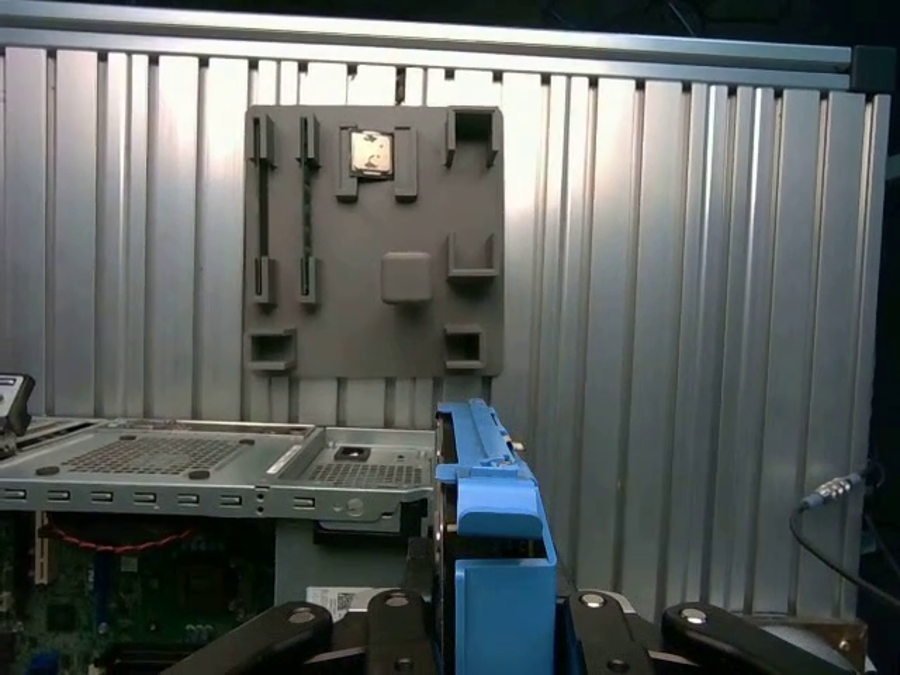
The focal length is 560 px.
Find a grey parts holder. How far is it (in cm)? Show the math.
Location: (373, 239)
Endpoints: (374, 107), (374, 377)
Size in the image = 377 − 107 = 270 px
Actual size ≈ 21.6 cm
Distance = focal length × actual size ÷ size in the image = 560 × 21.6 ÷ 270 = 44.8 cm
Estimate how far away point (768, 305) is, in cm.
47.0
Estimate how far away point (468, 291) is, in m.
0.452
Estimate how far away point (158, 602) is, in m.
0.441
